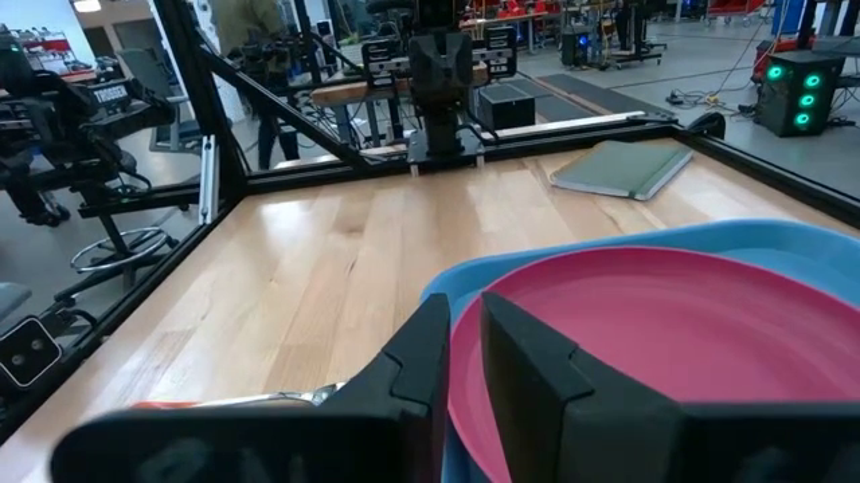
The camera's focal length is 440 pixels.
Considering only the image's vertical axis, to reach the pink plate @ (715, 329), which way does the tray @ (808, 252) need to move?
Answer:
down
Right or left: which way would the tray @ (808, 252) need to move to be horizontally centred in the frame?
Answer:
left
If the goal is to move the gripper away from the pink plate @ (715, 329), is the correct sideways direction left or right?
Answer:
left
